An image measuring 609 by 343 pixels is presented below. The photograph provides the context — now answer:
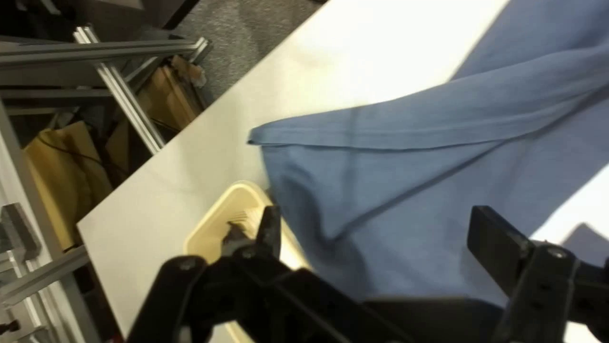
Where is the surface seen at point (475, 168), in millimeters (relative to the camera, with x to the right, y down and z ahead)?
(131, -3, 271)

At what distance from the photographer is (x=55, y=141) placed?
70.97 inches

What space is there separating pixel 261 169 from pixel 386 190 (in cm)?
14.5

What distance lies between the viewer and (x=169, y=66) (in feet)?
4.90

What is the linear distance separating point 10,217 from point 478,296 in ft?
3.09

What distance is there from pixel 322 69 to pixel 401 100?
80 millimetres

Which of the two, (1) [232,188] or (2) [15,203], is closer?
(1) [232,188]

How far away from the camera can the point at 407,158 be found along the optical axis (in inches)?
11.72

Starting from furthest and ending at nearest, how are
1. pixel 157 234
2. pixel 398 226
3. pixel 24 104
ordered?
pixel 24 104 > pixel 157 234 > pixel 398 226

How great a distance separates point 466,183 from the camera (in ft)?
0.91

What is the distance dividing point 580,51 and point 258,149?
0.934ft

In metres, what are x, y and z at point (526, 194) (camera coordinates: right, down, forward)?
(0.162, 0.016, 0.256)

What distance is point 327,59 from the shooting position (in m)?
0.32

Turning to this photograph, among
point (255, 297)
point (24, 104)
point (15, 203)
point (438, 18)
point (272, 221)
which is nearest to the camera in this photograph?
point (255, 297)

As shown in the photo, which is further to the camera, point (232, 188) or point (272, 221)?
point (232, 188)

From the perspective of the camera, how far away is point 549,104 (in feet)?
0.78

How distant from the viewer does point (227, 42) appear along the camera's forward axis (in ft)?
4.55

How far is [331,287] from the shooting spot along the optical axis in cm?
9.2

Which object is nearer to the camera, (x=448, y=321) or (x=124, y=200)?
(x=448, y=321)

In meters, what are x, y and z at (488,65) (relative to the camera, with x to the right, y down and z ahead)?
(0.131, -0.077, 0.252)

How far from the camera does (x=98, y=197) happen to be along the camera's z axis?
5.958 ft

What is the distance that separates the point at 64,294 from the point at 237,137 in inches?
25.45
